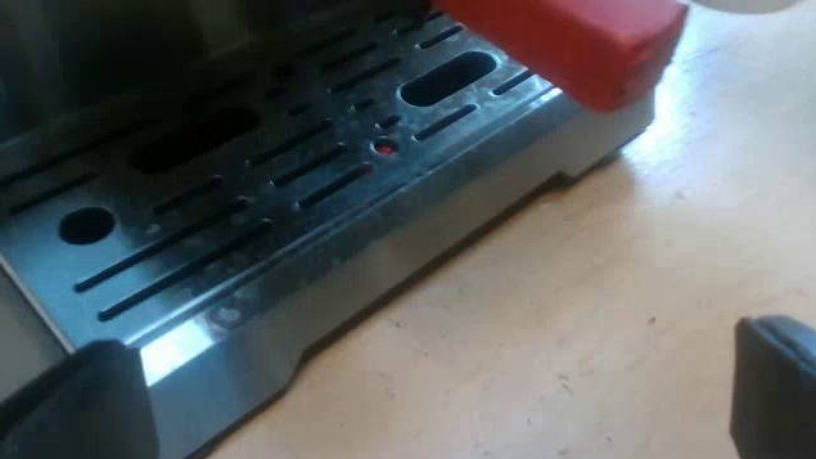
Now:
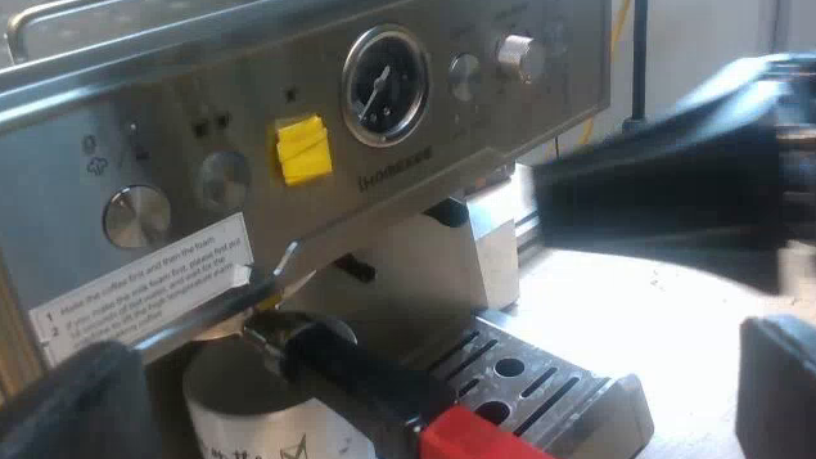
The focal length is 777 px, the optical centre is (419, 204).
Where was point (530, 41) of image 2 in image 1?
out of view
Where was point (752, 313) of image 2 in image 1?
[775, 24]
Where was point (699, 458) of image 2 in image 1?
[696, 158]
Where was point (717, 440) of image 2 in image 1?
[718, 143]
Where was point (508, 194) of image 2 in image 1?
out of view
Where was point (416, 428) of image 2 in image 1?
out of view
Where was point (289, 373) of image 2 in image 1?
out of view
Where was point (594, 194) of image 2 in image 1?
out of view
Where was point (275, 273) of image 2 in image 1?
out of view
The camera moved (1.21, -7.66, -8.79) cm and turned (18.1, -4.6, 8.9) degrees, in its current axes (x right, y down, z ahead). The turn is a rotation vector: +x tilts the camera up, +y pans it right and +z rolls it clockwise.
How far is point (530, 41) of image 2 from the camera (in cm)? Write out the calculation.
In image 1: out of view, so can't triangulate
Depth by eye ≈ 33.2 cm
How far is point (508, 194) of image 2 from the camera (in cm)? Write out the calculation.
In image 1: out of view, so can't triangulate
Depth by eye ≈ 81.9 cm
